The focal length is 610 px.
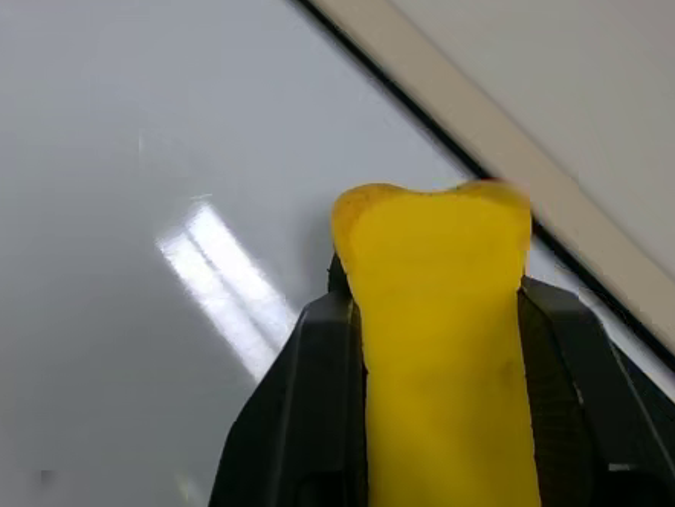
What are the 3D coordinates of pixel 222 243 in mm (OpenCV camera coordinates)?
(-22, -2, 120)

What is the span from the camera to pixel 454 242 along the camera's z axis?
0.097m

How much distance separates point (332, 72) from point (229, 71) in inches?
0.88

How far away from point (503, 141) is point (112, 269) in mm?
85

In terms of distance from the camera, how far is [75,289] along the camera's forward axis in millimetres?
116

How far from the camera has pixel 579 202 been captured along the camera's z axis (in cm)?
12.6

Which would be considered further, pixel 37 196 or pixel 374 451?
pixel 37 196

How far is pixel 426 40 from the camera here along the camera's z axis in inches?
5.51

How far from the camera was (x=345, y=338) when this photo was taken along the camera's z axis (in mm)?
83

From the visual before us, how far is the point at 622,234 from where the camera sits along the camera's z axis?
0.402 ft

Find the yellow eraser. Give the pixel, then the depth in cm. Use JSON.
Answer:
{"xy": [436, 342], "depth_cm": 8.9}

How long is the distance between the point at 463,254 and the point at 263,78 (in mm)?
64

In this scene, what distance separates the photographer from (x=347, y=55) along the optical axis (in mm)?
134

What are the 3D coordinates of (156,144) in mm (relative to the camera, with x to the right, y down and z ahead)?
(-37, -23, 127)

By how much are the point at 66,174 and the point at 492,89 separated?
9.3 centimetres

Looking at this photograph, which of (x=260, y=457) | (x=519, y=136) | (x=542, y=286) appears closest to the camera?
(x=260, y=457)

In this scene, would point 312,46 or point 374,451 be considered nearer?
point 374,451

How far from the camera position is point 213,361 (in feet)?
0.368
